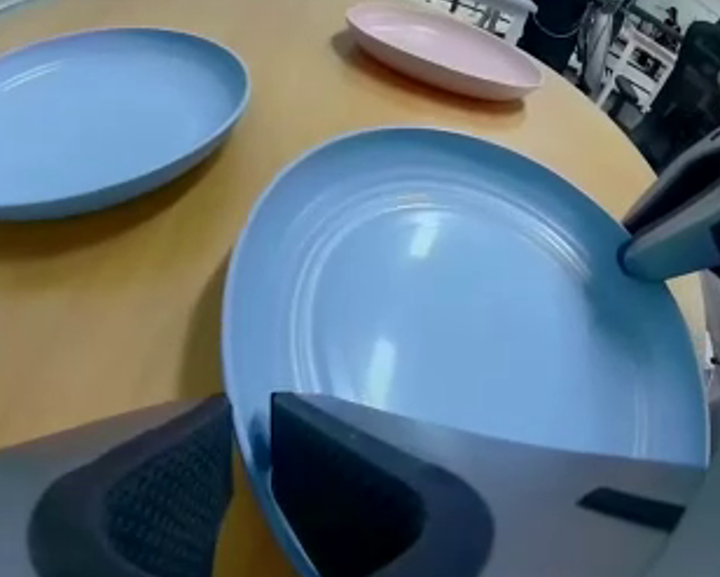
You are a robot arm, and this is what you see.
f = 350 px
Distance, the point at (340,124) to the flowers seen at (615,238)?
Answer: I can't tell, because I don't see any flowers.
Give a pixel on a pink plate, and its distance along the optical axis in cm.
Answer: (440,52), 43.6 centimeters
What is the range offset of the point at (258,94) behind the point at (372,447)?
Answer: 19.6 centimeters.
